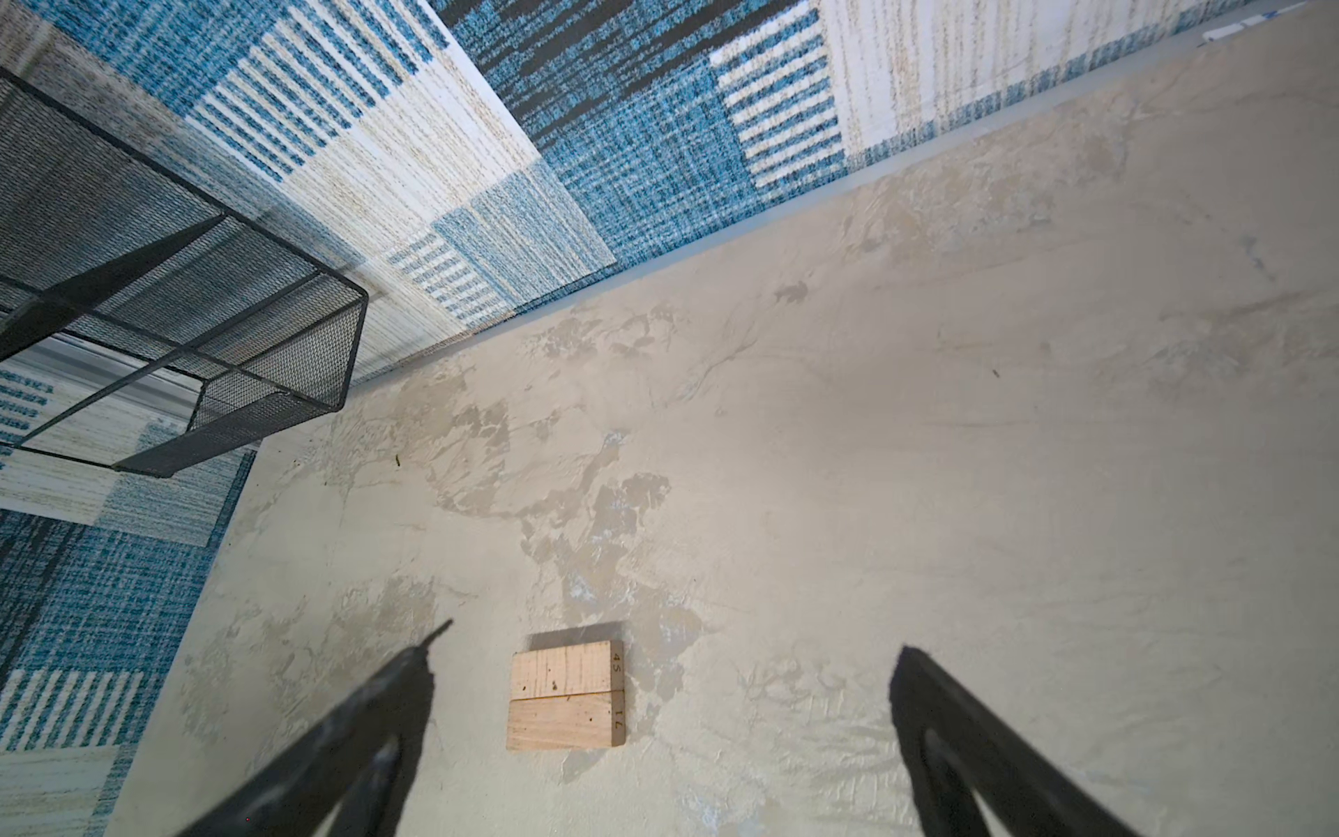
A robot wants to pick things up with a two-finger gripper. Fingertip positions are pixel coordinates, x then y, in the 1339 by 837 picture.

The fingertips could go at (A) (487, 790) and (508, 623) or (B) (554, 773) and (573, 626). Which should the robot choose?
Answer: B

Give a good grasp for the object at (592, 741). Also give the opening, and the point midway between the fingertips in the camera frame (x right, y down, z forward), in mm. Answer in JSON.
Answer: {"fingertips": [[568, 771], [572, 628]], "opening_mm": 71, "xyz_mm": [-55, 161, 286]}

